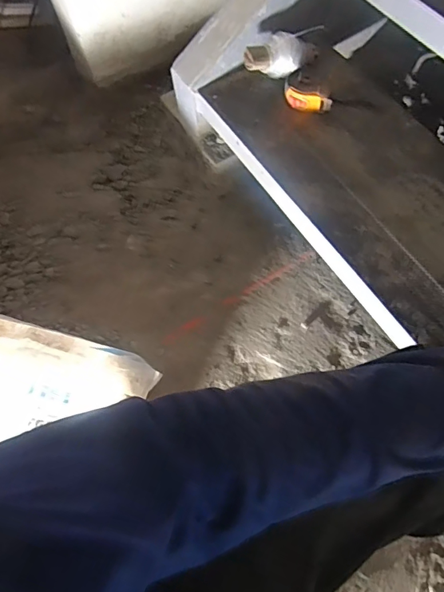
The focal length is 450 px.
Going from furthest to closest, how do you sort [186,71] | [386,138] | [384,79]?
[384,79] > [186,71] > [386,138]

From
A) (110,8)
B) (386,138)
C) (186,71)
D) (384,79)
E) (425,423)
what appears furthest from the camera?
(384,79)

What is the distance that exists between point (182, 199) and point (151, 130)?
214 millimetres

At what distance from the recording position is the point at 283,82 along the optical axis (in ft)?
2.752

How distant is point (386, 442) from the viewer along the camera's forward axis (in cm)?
27.7

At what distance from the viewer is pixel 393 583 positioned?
2.260 ft

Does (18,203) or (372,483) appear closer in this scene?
(372,483)

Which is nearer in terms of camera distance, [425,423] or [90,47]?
[425,423]

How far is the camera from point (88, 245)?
99.8 cm

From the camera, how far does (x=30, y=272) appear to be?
93.7 cm

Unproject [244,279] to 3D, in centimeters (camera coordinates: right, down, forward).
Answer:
(4.6, -3.5, 93.7)

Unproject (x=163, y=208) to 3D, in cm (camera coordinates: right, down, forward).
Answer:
(-13.6, -20.6, 106.0)

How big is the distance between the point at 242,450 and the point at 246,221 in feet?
2.515

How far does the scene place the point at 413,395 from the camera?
0.915 feet

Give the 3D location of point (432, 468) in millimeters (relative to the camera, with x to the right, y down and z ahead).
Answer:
(138, 113, 297)

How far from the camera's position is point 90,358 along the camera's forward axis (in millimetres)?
777

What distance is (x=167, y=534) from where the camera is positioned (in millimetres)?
251

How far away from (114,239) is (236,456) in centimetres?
81.6

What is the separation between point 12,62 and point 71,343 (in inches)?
34.50

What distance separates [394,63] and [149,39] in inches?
24.53

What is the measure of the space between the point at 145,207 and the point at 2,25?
0.722 meters

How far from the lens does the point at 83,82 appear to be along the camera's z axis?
118.3 cm

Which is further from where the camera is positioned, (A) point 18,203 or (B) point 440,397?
(A) point 18,203
